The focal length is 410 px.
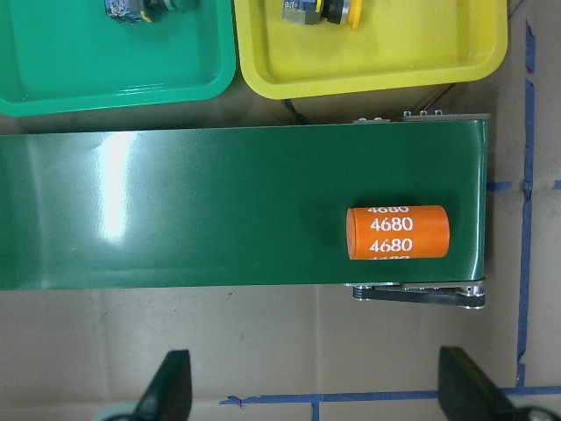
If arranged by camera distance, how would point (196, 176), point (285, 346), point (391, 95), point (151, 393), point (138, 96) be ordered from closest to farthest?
point (151, 393) < point (196, 176) < point (138, 96) < point (391, 95) < point (285, 346)

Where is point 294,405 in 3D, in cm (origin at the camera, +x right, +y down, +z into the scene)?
(1.0, 23.2, 47.6)

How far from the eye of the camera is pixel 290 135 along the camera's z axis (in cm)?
36.7

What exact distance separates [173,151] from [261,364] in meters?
0.265

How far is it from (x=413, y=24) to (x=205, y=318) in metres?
0.392

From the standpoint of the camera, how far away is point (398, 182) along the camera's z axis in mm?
373

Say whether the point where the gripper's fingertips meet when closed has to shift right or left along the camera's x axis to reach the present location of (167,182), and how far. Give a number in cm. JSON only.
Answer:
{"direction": "left", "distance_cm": 12.0}

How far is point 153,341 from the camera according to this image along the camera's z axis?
1.537 feet

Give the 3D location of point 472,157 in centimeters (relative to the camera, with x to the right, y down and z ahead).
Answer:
(17.0, -4.6, 36.9)

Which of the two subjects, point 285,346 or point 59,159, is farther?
point 285,346

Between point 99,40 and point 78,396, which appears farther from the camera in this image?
point 78,396

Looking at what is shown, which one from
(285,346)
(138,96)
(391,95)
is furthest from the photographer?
(285,346)

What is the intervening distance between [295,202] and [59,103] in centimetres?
26.1

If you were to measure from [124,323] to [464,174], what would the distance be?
1.300ft

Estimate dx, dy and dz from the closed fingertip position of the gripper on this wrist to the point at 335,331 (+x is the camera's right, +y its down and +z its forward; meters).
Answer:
(0.046, 0.081, 0.305)

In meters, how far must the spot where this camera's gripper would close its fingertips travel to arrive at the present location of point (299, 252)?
0.222

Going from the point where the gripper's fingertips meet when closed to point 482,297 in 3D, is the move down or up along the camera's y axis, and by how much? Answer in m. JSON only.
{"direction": "down", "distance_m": 0.026}

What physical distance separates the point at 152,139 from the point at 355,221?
198 mm

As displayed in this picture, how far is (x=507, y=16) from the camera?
16.54 inches

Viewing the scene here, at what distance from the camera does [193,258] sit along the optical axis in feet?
1.256

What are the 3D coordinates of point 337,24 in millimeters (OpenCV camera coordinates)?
(51, -184, 406)

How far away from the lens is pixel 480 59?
40.5 cm

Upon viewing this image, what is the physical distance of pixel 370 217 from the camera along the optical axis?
35.2 centimetres

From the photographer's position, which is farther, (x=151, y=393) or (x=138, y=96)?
(x=138, y=96)

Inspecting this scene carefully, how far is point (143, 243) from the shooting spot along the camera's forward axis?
38.2cm

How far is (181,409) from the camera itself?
133 mm
